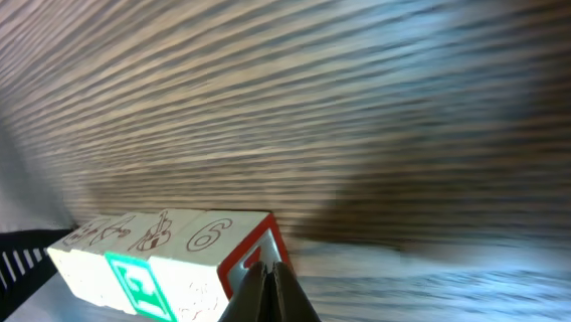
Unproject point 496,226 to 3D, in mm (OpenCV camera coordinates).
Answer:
(47, 15, 75)

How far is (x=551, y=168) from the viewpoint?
0.214ft

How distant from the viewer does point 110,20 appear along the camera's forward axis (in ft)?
0.352

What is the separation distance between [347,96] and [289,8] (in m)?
0.025

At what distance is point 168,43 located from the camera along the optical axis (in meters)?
0.099

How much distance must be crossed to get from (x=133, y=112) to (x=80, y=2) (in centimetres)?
4.1

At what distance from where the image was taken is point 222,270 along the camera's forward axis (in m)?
0.090

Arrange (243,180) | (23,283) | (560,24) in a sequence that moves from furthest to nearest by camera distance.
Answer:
(23,283)
(243,180)
(560,24)

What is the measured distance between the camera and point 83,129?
145 mm

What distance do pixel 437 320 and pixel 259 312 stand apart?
0.058 meters

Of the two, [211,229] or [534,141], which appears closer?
[534,141]

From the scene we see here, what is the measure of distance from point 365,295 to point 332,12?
0.082 m

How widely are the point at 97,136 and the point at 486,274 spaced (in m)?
0.152

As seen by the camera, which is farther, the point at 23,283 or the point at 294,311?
the point at 23,283

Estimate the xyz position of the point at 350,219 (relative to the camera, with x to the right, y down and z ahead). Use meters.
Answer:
(0.018, 0.017, 0.094)

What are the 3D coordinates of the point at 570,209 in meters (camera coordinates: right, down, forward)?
(0.056, 0.010, 0.067)

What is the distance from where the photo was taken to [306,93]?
0.084 m

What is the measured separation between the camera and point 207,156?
112 mm

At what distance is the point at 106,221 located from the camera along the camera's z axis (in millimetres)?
152

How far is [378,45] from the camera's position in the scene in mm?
71

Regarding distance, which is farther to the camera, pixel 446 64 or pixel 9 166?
pixel 9 166

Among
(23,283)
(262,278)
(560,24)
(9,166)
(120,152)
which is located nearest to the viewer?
(560,24)
